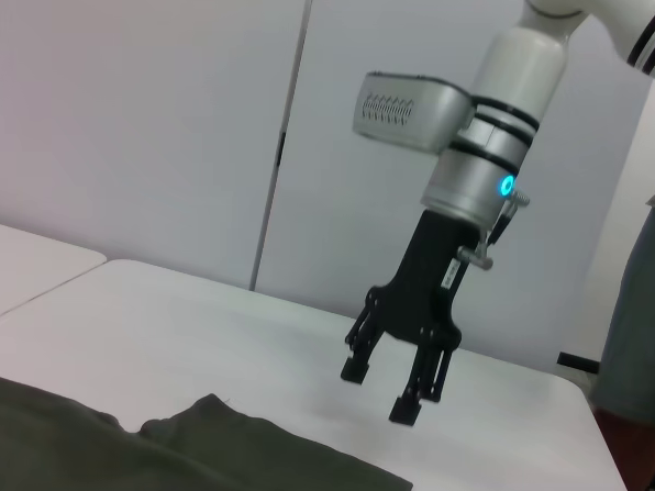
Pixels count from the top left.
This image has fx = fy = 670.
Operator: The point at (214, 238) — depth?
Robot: 0.811 m
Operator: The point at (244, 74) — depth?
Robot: 0.754 m
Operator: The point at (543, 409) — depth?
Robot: 0.682 m
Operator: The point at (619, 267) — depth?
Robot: 2.164 m
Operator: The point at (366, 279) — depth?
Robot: 0.799 m
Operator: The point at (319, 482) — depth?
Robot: 0.472 m
